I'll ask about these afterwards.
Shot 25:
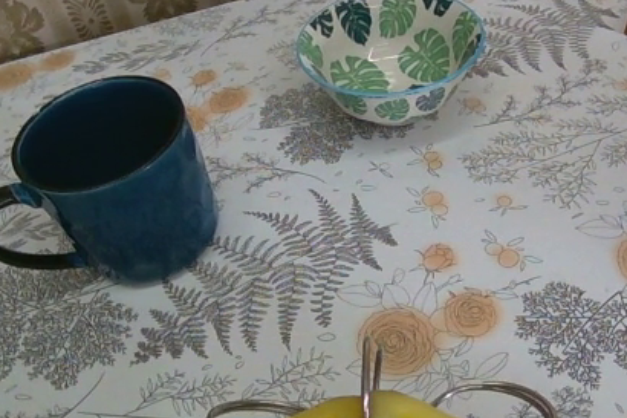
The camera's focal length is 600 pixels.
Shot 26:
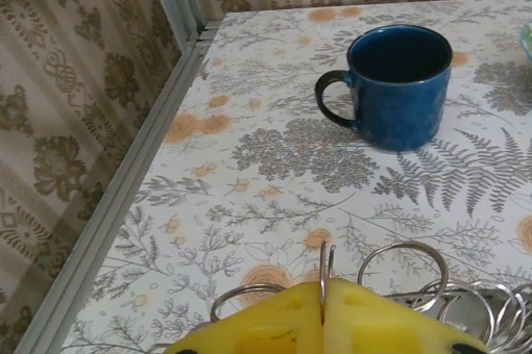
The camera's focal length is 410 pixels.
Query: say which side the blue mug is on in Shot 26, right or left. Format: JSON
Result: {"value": "right"}
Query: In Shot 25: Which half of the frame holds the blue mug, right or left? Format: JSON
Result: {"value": "left"}
